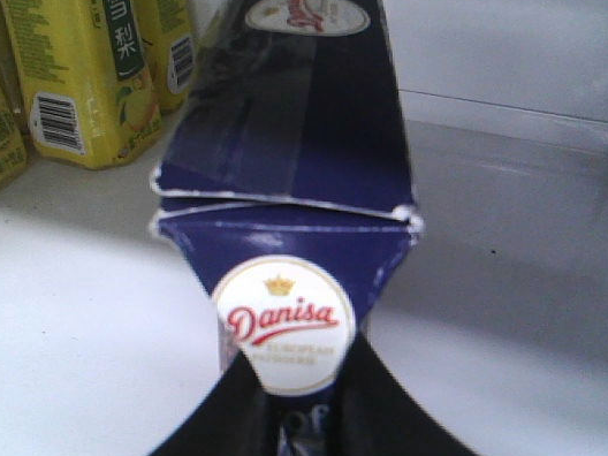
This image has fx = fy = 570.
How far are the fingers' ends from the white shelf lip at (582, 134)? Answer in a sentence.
I'd put it at 28.1 cm.

